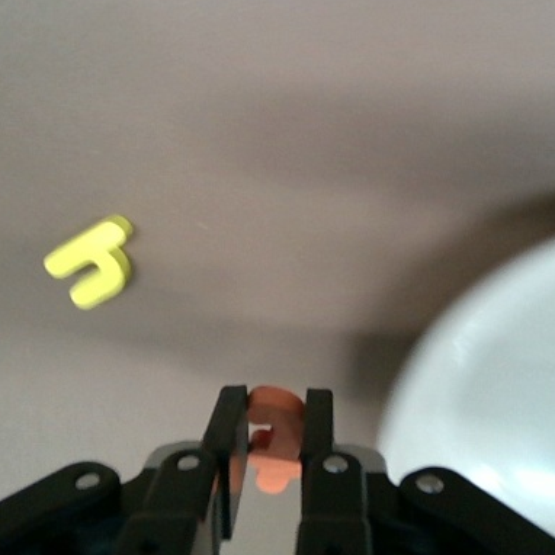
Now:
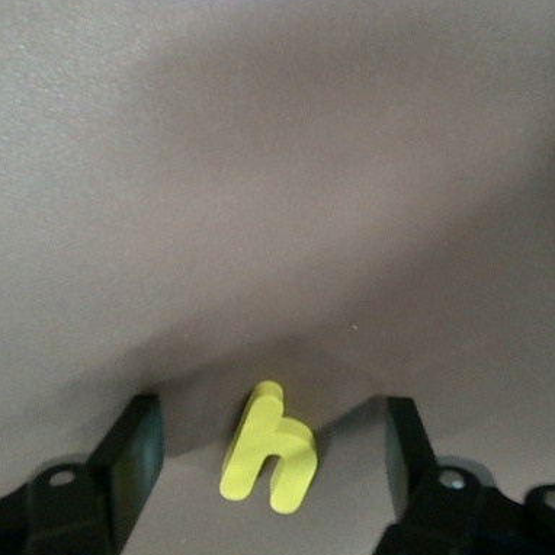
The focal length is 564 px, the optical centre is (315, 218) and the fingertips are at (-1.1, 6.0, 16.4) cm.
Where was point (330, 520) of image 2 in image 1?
[108, 330]
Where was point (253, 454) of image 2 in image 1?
[81, 254]
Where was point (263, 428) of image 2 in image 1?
[99, 242]
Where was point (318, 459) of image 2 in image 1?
[125, 285]
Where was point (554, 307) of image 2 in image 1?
[330, 300]
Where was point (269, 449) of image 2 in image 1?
[93, 258]
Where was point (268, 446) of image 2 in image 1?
[94, 255]
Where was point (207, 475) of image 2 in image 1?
[40, 247]
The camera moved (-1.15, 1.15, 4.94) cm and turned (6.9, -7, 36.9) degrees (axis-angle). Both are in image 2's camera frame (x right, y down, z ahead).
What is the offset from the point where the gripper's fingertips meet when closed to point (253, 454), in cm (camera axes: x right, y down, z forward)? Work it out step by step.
Match in image 1: (81, 254)
Lens distortion: small
Without the rotation = (81, 254) rotated by (-6.9, 7, -36.9) degrees = (236, 428)
Parallax in y = 428 - 454 = -26 px
Pixels from centre = 428 - 218 = 210 px
Depth = (focal length * move down - pixels from centre * move ahead) / parallax = (564 * 1.15 - 210 * 4.94) / (-26) = (648.6 - 1037.4) / (-26) = -388.8 / (-26) = 15.0 cm
Right of the camera = (x - centre x) * depth / focal length = (253 - 315) * 15.0 / 564 = -1.6 cm
Down from the camera = (y - centre y) * depth / focal length = (454 - 218) * 15.0 / 564 = 6.3 cm
Offset = (right, down, depth) - fingertips = (-1.6, 6.3, 15.0) - (-1.1, 6.0, 16.4) = (-0.5, 0.3, -1.4) cm
Between the fingers? yes
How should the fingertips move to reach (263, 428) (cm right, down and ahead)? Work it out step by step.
Match in image 1: (99, 242)
Lens distortion: small
Without the rotation = (99, 242) rotated by (-6.9, 7, -36.9) degrees = (243, 408)
Parallax in x = 243 - 263 = -20 px
Pixels from centre = 243 - 315 = -72 px
Depth = (focal length * move right - pixels from centre * move ahead) / parallax = (564 * (-1.15) - (-72) * 4.94) / (-20) = (-648.6 - (-355.68)) / (-20) = -292.92 / (-20) = 14.6 cm
Right of the camera = (x - centre x) * depth / focal length = (263 - 315) * 14.6 / 564 = -1.3 cm
Down from the camera = (y - centre y) * depth / focal length = (428 - 218) * 14.6 / 564 = 5.4 cm
Offset = (right, down, depth) - fingertips = (-1.3, 5.4, 14.6) - (-1.1, 6.0, 16.4) = (-0.2, -0.6, -1.8) cm
Between the fingers? yes
